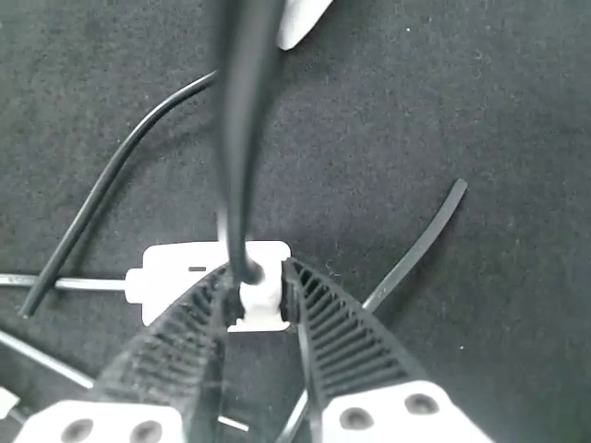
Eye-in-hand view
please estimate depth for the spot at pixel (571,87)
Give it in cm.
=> Roughly 16.6 cm.
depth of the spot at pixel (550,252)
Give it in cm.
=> Roughly 15.9 cm.
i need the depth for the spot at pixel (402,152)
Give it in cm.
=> Roughly 16.1 cm.
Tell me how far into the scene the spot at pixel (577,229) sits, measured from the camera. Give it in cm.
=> Roughly 16.0 cm.
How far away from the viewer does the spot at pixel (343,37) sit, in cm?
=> Roughly 16.5 cm.
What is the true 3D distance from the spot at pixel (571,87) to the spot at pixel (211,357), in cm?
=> Roughly 17.0 cm.
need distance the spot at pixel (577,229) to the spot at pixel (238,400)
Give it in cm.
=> Roughly 14.1 cm.
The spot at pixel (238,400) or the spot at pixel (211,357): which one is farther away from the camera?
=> The spot at pixel (238,400).
